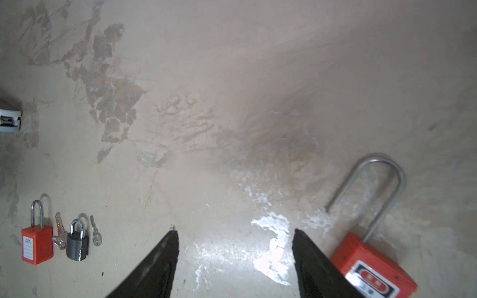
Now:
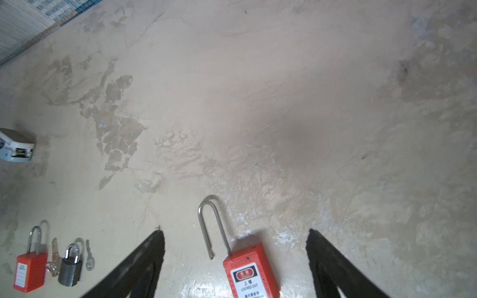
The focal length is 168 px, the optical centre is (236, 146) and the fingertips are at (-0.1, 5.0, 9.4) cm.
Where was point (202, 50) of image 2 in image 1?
out of view
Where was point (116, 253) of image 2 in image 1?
[123, 230]
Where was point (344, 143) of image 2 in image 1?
[405, 110]
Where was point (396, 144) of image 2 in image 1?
out of view
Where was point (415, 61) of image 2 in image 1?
out of view
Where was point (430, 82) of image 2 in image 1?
out of view
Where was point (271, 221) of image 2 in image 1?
[300, 203]
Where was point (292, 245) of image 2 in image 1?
[326, 231]
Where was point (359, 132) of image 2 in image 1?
[429, 94]
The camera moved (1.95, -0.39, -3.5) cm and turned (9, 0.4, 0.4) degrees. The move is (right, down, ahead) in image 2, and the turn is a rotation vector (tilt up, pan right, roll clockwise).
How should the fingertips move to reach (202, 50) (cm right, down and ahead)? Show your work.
Same point in image 1: out of view, so can't triangulate
Depth: about 23.1 cm
Right of the camera: about -4.7 cm
Down from the camera: about -12.4 cm
Offset = (right, down, depth) - fingertips = (-4.7, -12.4, 23.1) - (-0.1, 5.0, 9.4) = (-4.6, -17.4, 13.7) cm
Between the fingers? no
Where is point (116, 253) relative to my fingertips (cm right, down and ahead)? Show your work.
Same point in image 1: (123, 230)
Lens distortion: small
With the camera's turn undone = (123, 230) rotated by (-9, -0.4, -0.4) degrees = (111, 268)
Disparity in y = 268 - 253 = 15 px
Pixels from centre = 268 - 146 = 122 px
Depth = (focal length * move down - pixels from centre * move ahead) / disparity = (168 * (-0.39) - 122 * (-3.5)) / 15 = (-65.52 - (-427)) / 15 = 361.48 / 15 = 24.1 cm
Right of the camera: about -17.2 cm
Down from the camera: about 14.3 cm
Offset = (right, down, depth) - fingertips = (-17.2, 14.3, 24.1) - (-0.1, 5.0, 9.4) = (-17.1, 9.3, 14.7) cm
Between the fingers? no
